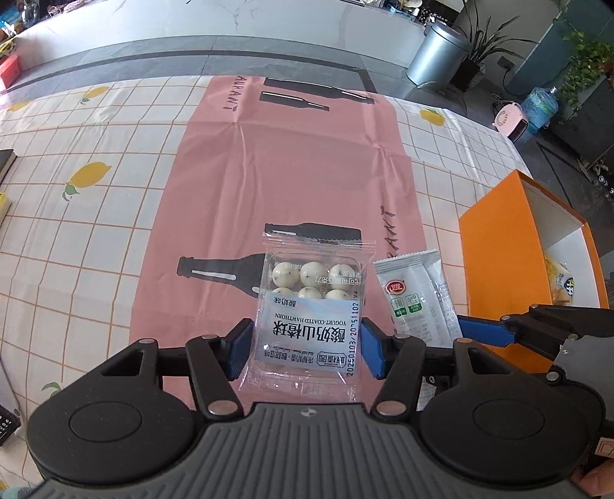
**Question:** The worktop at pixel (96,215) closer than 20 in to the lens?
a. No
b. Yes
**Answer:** b

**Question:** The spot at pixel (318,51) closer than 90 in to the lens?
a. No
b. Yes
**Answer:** b

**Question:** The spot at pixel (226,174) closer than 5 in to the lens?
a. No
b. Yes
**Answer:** a

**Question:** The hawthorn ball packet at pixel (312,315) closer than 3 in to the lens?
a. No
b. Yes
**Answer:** a

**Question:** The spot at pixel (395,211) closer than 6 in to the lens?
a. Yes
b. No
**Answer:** b

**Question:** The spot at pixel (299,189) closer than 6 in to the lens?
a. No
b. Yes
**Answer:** a

